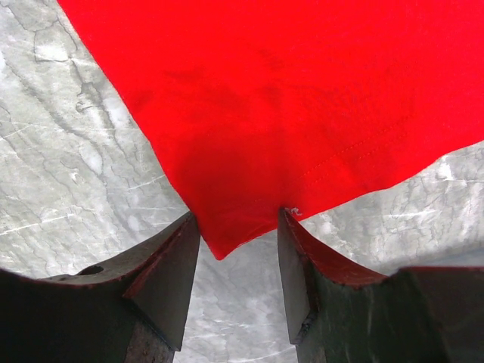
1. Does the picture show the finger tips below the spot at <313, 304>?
no
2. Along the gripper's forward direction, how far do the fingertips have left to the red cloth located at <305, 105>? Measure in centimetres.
2.1 centimetres
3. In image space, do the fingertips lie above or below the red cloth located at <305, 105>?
below
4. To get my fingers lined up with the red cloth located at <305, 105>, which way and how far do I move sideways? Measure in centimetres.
2.9 centimetres right
